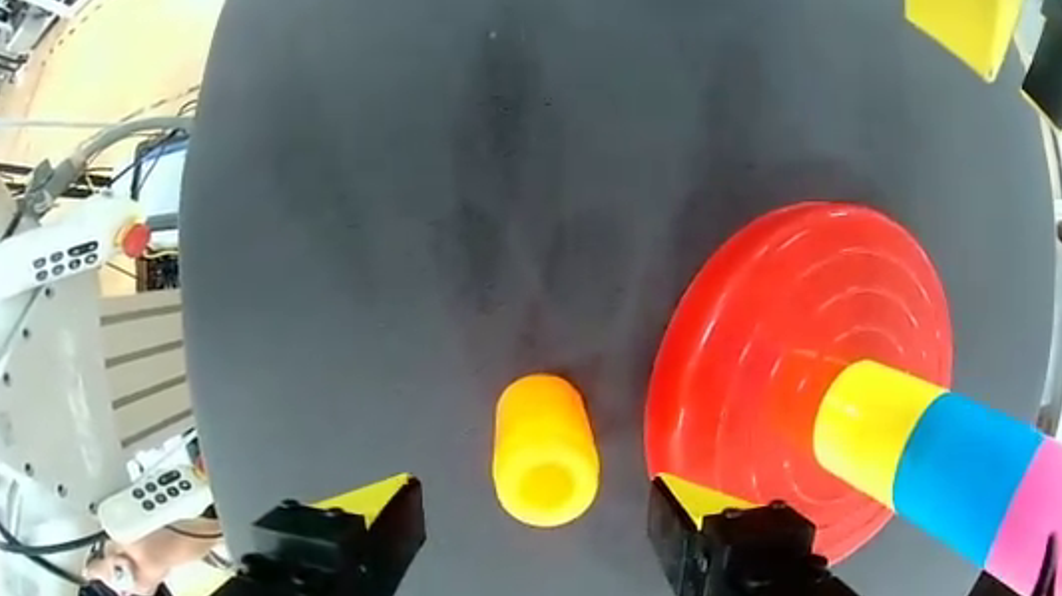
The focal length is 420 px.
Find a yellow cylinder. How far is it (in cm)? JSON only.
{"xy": [542, 455], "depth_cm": 9.7}
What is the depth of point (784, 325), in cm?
12.5
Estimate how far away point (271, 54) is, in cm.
12.6
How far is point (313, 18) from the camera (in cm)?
12.4
